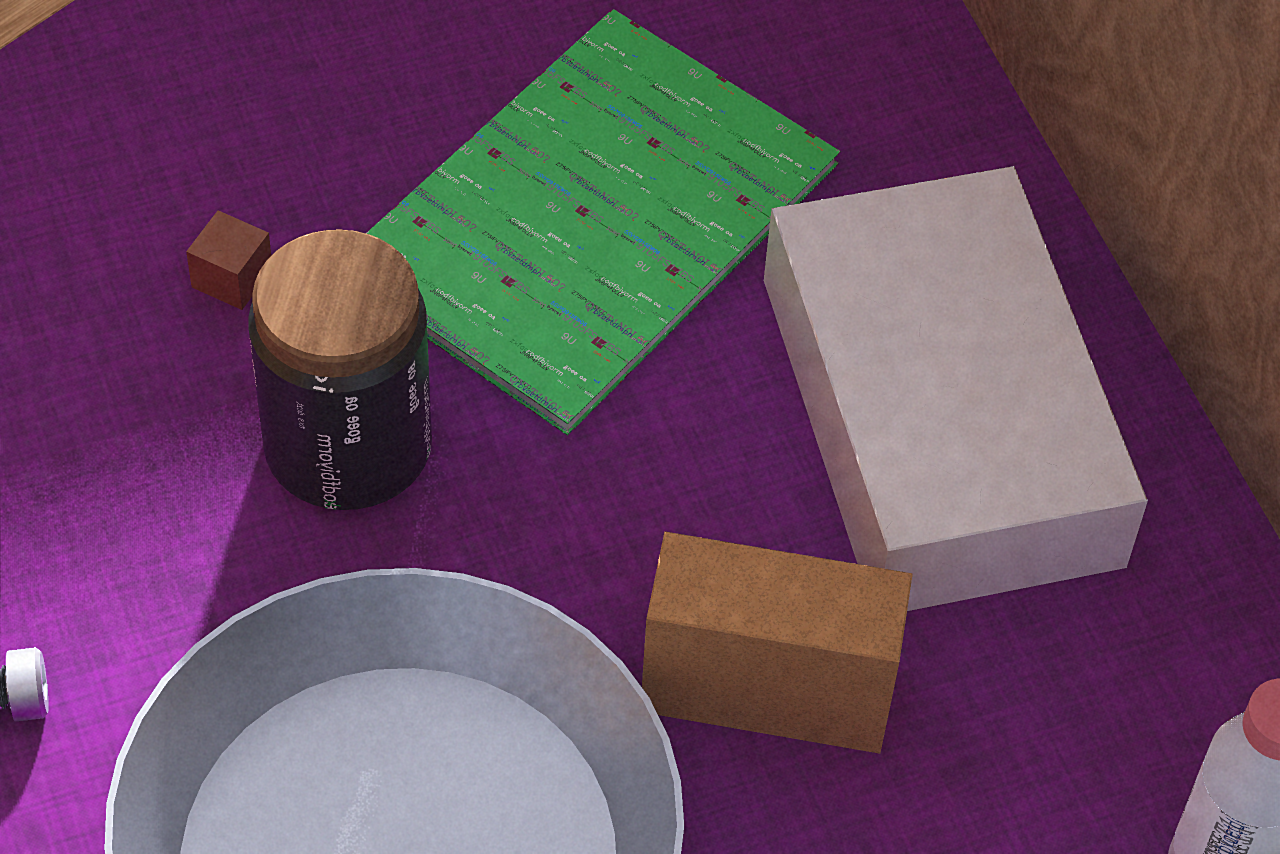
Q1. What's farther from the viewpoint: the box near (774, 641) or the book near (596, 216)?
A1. The book.

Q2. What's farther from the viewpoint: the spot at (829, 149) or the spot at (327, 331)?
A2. The spot at (829, 149).

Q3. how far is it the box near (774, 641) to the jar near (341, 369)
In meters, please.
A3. 0.22 m.

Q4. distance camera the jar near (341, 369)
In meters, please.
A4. 1.30 m.

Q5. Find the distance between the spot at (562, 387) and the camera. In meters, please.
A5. 1.43 m.

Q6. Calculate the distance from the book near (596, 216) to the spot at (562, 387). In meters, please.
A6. 0.10 m.

